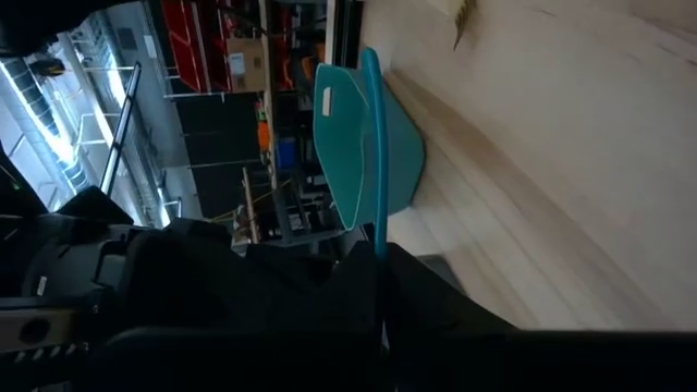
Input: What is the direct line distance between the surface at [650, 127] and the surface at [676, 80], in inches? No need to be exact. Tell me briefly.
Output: approx 1 inch
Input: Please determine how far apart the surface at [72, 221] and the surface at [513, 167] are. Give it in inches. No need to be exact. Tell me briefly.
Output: About 11 inches apart.
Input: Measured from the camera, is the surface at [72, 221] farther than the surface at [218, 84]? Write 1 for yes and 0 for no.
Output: 0
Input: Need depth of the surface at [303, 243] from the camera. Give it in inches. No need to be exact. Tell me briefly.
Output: Roughly 152 inches.
